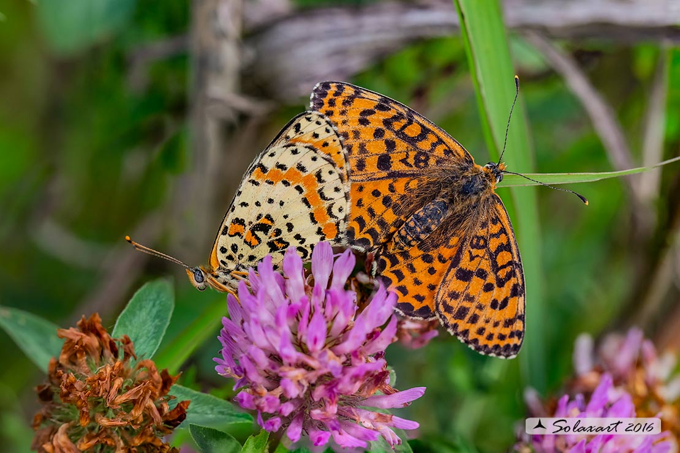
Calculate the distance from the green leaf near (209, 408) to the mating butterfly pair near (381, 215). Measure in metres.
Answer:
0.035 m or so.
